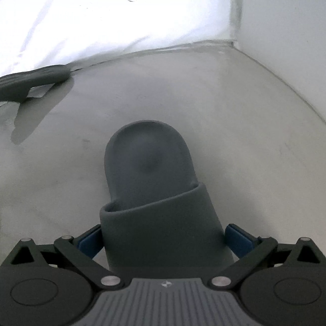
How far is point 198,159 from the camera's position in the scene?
0.245 m

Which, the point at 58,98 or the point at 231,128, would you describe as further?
the point at 58,98

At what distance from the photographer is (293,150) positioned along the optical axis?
25.4 cm

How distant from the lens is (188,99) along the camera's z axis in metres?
0.335

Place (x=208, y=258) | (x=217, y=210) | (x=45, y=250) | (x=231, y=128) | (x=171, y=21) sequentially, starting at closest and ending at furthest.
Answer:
(x=45, y=250) → (x=208, y=258) → (x=217, y=210) → (x=231, y=128) → (x=171, y=21)

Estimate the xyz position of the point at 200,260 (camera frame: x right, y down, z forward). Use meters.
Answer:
(0.023, 0.059, 0.101)

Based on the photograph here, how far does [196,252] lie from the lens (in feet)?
0.337

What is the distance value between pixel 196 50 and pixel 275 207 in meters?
0.541

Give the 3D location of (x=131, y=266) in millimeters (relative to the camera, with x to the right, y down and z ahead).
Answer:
(-20, 61, 98)

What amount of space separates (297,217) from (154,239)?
0.197 meters

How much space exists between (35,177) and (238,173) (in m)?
0.295

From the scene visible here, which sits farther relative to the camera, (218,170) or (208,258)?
(218,170)

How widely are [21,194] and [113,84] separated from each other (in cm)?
29.6

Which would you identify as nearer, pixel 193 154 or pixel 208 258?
pixel 208 258

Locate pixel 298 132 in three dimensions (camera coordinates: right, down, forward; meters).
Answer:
(0.254, -0.065, 0.283)

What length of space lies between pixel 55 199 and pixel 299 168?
0.358 m

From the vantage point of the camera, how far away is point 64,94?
39.0 centimetres

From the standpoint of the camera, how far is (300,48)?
303 mm

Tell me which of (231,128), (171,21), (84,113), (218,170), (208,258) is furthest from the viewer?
(171,21)

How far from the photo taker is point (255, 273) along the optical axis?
0.052 meters

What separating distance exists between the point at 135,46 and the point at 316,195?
0.598 meters

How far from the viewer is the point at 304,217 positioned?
18.4 cm

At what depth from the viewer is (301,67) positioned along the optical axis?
328 mm
